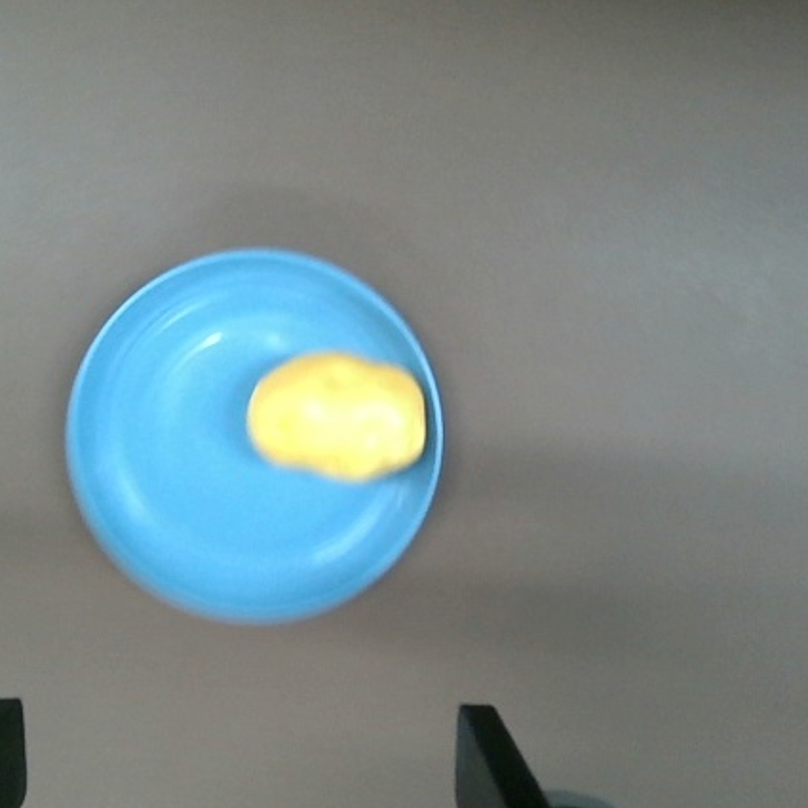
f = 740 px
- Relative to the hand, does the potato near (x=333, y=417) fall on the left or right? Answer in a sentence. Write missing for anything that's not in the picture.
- Relative to the gripper, the potato near (x=333, y=417) is on the right.
